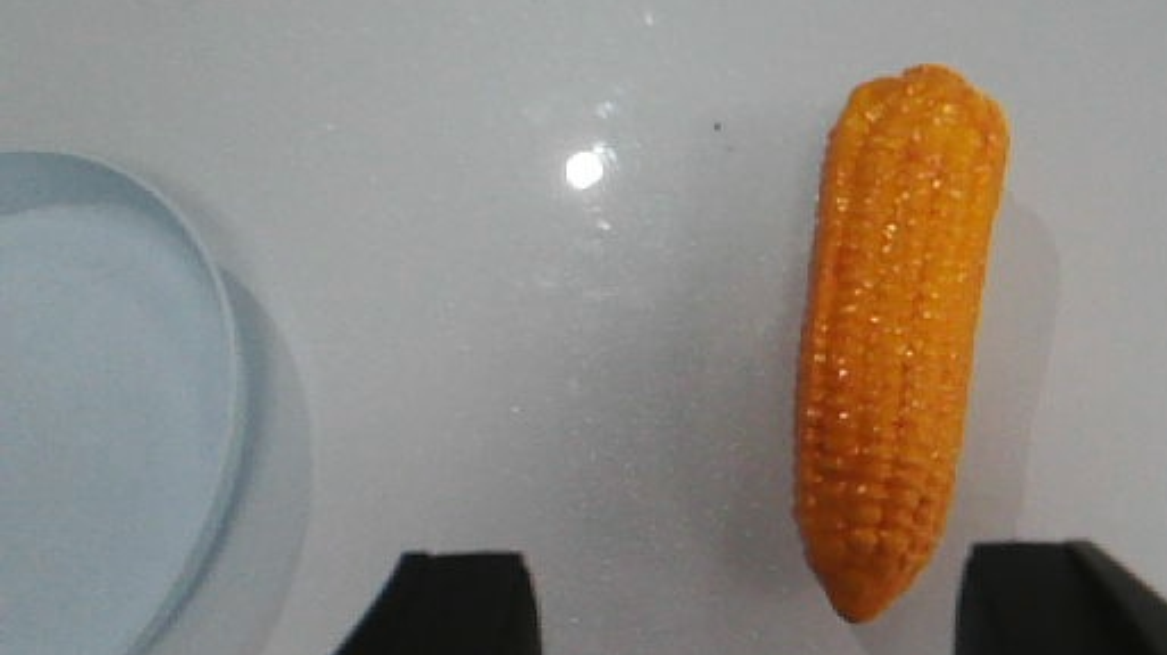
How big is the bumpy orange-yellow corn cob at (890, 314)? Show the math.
Real size: about 13.7 cm
Edge pixels: (843, 614), (930, 66)
Size in pixels = sqrt((930 - 843)^2 + (614 - 66)^2) = 555 px
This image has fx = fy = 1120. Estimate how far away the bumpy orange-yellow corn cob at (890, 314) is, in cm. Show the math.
Depth = focal length * real size / size in pixels = 1120 * 13.7 / 555 = 27.6 cm
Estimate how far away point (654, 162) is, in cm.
33.3
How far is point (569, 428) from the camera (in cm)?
30.9
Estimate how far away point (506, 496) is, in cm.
30.5
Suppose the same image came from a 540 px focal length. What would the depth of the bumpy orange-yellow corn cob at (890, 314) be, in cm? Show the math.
Depth = focal length * real size / size in pixels = 540 * 13.7 / 555 = 13.3 cm
